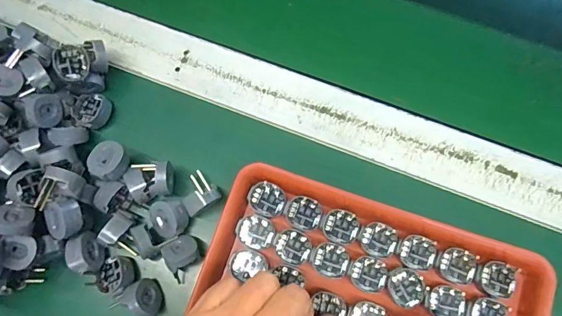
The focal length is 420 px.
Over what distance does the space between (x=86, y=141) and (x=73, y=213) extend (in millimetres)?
74

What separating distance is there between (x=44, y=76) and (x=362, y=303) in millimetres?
290

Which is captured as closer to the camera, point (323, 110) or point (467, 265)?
point (467, 265)

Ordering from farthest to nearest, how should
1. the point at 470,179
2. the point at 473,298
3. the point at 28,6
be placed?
the point at 28,6 → the point at 470,179 → the point at 473,298

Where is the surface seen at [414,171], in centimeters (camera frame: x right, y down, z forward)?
(10.9, 1.1, 34.3)

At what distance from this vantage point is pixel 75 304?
32.6 cm

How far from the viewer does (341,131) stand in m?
0.351

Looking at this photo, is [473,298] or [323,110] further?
[323,110]

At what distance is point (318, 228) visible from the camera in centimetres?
31.8

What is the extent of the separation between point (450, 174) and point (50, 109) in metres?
0.317

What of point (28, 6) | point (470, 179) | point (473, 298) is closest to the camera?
point (473, 298)

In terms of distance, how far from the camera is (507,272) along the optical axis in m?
0.308

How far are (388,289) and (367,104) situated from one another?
14.9cm

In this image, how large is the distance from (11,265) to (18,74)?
14.2 cm

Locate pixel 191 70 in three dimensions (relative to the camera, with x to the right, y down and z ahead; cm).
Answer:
(-7.7, -7.6, 36.6)

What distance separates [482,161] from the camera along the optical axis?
34.3 centimetres

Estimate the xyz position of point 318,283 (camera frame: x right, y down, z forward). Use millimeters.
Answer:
(28, 92, 308)

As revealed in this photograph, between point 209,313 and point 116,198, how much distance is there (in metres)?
0.131

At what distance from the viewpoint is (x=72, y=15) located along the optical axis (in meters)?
0.379

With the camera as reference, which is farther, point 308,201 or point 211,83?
point 211,83

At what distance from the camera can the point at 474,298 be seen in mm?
304

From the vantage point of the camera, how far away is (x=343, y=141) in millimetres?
348

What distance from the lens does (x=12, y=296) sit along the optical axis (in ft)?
1.054
